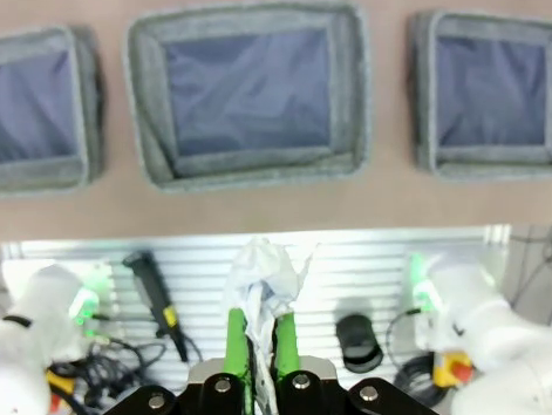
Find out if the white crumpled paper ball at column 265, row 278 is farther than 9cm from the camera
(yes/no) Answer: yes
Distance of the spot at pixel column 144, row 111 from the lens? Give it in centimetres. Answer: 52.7cm or so.
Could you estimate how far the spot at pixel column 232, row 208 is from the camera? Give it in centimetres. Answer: It's about 61.9cm away.
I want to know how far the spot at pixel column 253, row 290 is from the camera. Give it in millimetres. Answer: I'd say 132mm.
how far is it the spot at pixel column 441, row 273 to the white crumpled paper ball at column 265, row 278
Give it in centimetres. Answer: I'd say 73.8cm.
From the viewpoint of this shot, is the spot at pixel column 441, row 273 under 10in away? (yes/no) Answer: no
